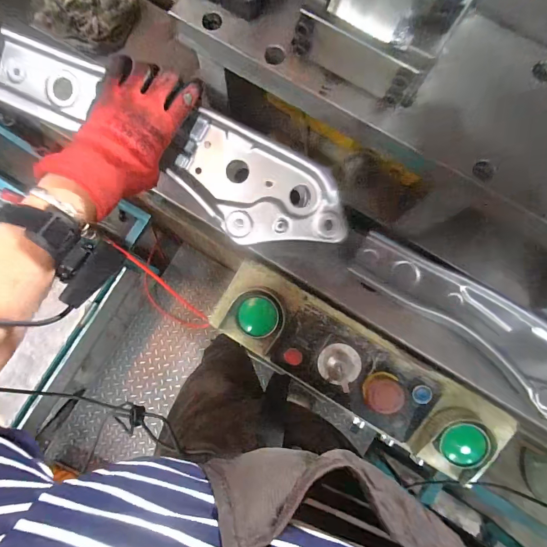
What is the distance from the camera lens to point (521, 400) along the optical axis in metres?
0.538

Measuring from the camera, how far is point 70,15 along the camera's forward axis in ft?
1.935

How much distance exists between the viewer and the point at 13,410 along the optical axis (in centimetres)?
90.7

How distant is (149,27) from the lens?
0.620 meters

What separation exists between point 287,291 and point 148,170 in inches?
12.21

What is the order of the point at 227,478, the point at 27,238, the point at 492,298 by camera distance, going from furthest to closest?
the point at 492,298 → the point at 27,238 → the point at 227,478

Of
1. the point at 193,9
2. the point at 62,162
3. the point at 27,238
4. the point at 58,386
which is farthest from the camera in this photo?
the point at 58,386

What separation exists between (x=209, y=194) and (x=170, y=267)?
0.977 m

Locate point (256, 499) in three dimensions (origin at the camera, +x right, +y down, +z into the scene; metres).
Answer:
(-0.012, 0.148, 0.225)

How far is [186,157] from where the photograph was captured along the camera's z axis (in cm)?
40.0

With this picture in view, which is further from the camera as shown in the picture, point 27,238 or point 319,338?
point 319,338

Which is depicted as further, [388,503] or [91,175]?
[91,175]

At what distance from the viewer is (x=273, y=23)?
0.385m

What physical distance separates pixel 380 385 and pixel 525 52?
0.441 metres

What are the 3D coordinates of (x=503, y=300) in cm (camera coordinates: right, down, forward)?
(34.2, 4.2, 55.6)

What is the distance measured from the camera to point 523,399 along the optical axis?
1.756 feet

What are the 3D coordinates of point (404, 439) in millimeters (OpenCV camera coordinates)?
(212, 274, 586)

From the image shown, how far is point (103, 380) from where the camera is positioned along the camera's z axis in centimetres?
124.8

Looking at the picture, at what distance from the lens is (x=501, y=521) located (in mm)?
1400

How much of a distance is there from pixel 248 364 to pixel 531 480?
161.6 centimetres

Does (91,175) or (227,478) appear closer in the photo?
(227,478)

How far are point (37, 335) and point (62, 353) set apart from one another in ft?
0.276

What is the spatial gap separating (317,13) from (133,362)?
48.92 inches
